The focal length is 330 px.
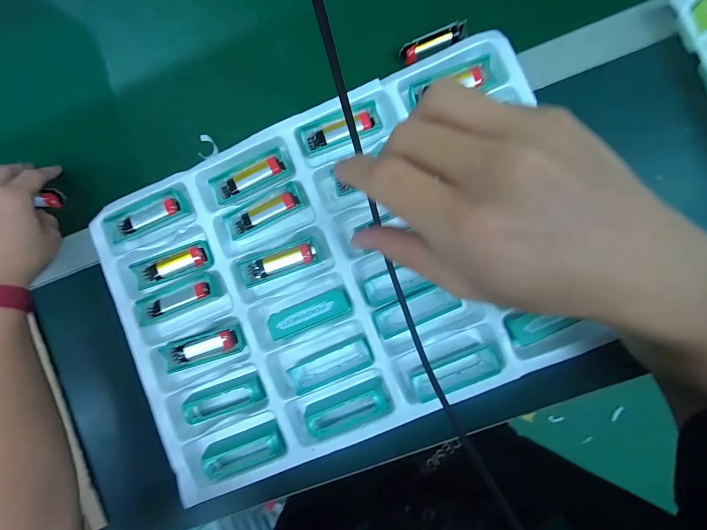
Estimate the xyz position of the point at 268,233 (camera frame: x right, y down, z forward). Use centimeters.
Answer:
(-8.6, -3.2, 33.2)

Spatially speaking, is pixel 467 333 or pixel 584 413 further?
pixel 584 413

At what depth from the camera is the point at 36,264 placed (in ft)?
1.01

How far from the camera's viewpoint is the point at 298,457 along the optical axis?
0.31m

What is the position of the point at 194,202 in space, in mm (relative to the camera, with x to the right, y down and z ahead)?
(-161, -64, 332)

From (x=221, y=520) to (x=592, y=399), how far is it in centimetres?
108.1

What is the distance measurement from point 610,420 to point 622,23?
1097 millimetres

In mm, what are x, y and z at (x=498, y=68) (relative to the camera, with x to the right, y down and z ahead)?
(138, -188, 311)

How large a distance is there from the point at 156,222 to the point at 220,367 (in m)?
0.16

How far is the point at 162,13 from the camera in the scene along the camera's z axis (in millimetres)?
380

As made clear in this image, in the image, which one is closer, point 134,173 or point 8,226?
point 8,226

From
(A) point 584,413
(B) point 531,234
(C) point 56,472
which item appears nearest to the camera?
(B) point 531,234

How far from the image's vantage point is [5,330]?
0.26m

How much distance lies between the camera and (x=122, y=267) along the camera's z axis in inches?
13.37

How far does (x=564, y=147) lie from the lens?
115mm

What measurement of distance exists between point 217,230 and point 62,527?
0.27 m

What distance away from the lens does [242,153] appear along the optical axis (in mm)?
333

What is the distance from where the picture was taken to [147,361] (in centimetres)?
33.0

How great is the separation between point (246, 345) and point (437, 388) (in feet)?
0.61

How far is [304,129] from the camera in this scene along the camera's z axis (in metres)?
0.32

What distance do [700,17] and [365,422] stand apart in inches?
18.85

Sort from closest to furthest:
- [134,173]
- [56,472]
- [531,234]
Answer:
[531,234]
[56,472]
[134,173]

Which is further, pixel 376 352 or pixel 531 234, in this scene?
pixel 376 352
